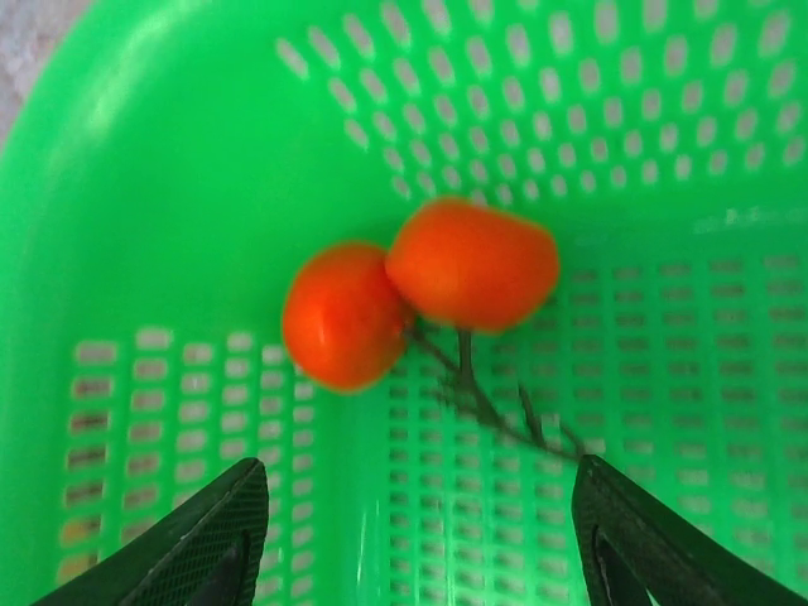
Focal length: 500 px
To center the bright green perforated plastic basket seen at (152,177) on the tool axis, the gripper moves 5.8 cm to the left and 5.1 cm up.
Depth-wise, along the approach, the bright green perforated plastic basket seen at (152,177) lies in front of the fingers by 3.6 cm.
